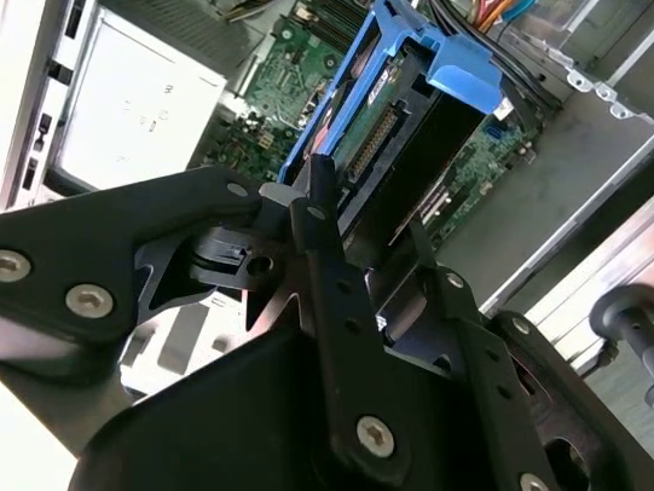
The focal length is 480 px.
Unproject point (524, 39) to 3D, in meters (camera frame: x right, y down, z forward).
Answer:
(0.143, -0.149, 0.342)

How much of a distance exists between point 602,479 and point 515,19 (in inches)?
13.23

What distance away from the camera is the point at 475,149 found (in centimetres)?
44.3

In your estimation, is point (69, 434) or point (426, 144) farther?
point (426, 144)

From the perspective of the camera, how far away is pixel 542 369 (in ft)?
0.352

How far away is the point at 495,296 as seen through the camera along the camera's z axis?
0.348 metres

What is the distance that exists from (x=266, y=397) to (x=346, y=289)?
0.028 meters

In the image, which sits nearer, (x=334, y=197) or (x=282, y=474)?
(x=282, y=474)

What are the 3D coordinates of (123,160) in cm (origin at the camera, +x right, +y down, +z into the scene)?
(-13.4, -5.6, 31.3)

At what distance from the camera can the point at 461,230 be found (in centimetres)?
48.3

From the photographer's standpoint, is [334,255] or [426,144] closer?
[334,255]

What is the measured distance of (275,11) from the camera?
1.295 feet

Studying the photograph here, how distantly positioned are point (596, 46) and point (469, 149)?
0.437 feet

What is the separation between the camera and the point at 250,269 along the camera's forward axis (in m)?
0.111

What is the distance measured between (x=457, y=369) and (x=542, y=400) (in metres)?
0.026

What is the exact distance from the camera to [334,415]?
65mm

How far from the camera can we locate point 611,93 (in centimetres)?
27.4

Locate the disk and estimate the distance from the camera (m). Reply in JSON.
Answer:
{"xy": [411, 131], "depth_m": 0.125}
